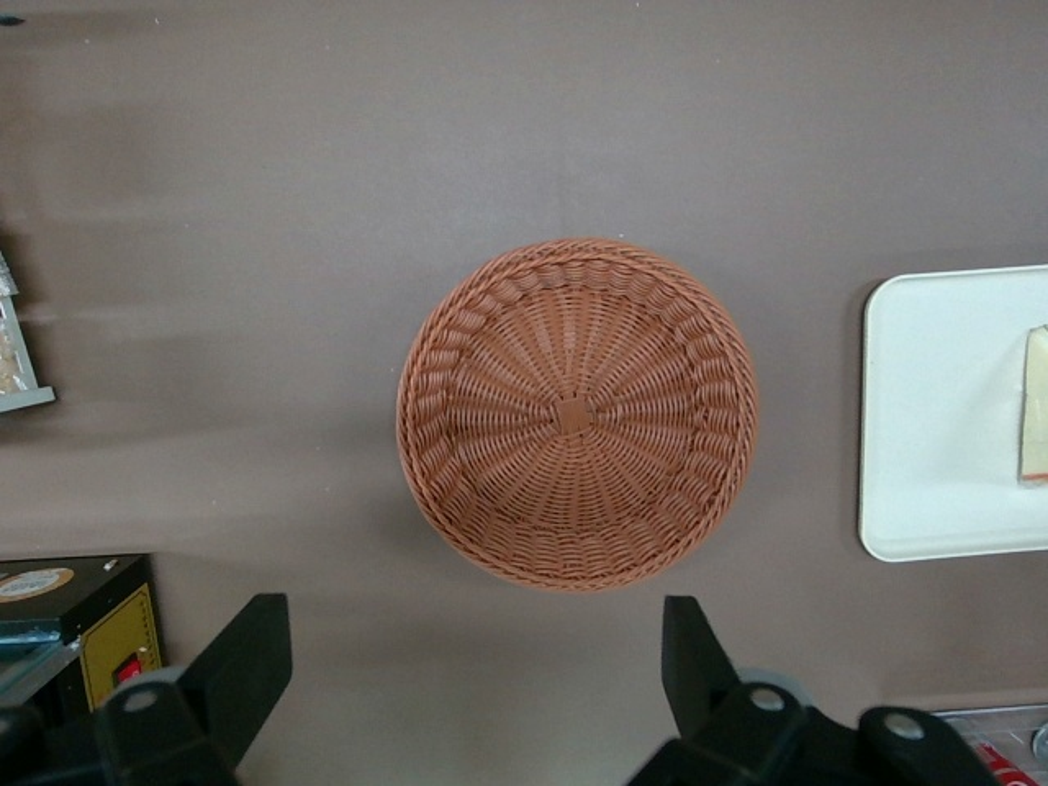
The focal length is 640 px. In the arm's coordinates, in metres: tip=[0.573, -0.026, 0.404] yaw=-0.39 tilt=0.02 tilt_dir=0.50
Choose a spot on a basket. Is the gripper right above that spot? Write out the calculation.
Basket: at (577, 413)
Where the gripper would land: (504, 395)
Offset right in the image: about 0.063 m
Offset up in the image: about -0.017 m
Image right, in the arm's axes = (cos(yaw), sin(yaw)) = (cos(-0.39), sin(-0.39)) = (0.925, -0.380)
Image up, in the arm's axes = (-sin(yaw), cos(yaw)) = (0.380, 0.925)
Move = offset right * image right + offset up * image up = 0.063 * (0.925, -0.380) + (-0.017) * (0.380, 0.925) = (0.052, -0.040) m
Goal = tip + move = (0.573, -0.026) + (0.052, -0.040) = (0.625, -0.066) m
Distance to move = sqrt(0.052^2 + (-0.040)^2) = 0.066 m
Lined up (within 0.02 m)? 0.066 >= 0.02, so no
